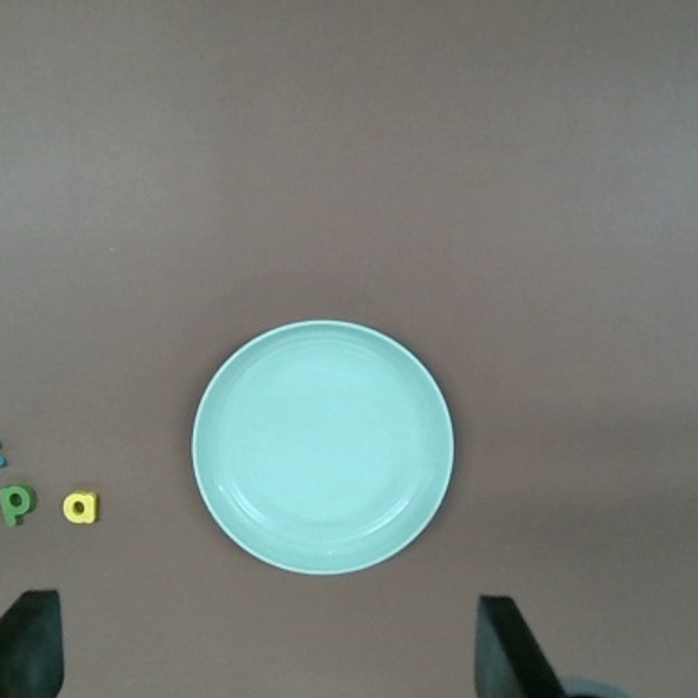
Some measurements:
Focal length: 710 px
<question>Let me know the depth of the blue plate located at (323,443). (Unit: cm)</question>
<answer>Somewhere near 55.7 centimeters.</answer>
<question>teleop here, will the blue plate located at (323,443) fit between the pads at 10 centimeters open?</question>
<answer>no</answer>
